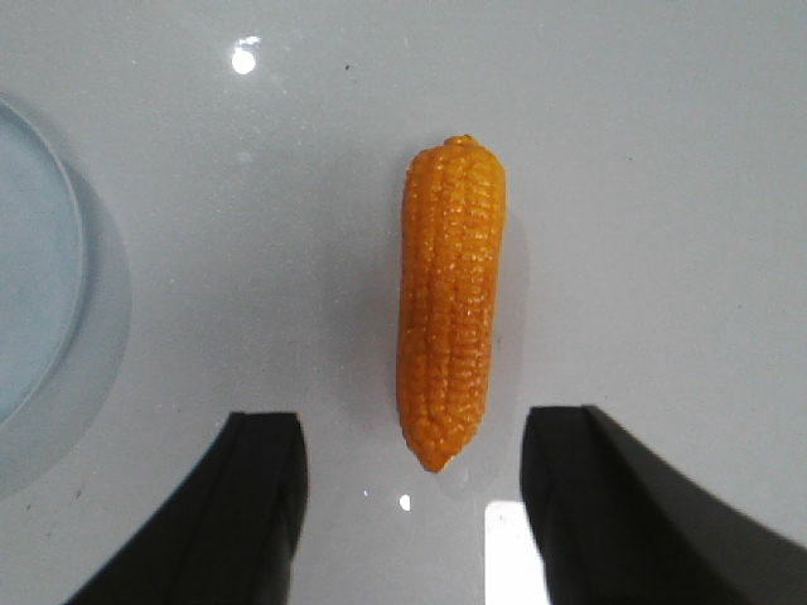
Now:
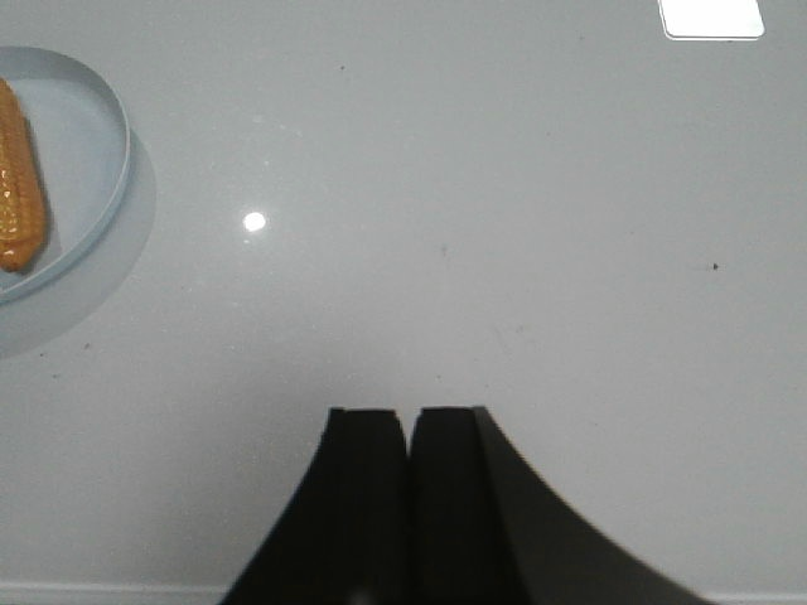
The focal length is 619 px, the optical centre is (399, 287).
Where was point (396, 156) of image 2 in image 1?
hidden
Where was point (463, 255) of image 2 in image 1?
[521, 348]
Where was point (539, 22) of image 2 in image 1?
out of view
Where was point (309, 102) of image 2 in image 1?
[306, 130]
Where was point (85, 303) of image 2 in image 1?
[67, 439]
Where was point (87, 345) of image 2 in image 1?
[81, 494]
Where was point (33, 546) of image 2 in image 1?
out of view
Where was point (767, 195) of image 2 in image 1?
out of view
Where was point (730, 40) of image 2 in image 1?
out of view
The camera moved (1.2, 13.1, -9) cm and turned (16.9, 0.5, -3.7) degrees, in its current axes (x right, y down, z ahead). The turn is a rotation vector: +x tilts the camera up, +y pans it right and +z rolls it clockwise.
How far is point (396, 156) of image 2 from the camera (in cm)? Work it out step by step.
In image 1: hidden, so can't triangulate
Estimated depth ~ 38.1 cm
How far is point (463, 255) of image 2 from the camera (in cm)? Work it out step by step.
In image 1: (521, 348)
Lens distortion: small
Corrected for the turn = (521, 348) rotated by (-16.9, -0.5, 3.7) degrees = (514, 552)
Shift in y = 552 - 255 = 297 px
Pixels from centre = 552 - 287 = 265 px
Depth = (focal length * move down - pixels from centre * move ahead) / shift = (619 * 13.1 - 265 * (-9)) / 297 = (8108.9 - (-2385)) / 297 = 10493.9 / 297 = 35.3 cm
